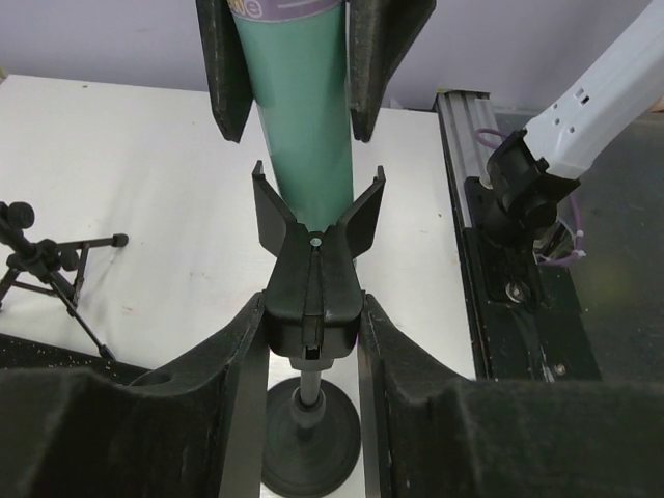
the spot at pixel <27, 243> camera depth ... 35.0 centimetres
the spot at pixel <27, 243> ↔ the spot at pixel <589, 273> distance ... 62.3 centimetres
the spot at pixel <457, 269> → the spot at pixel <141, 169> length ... 44.7 centimetres
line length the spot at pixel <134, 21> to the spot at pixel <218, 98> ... 63.4 centimetres
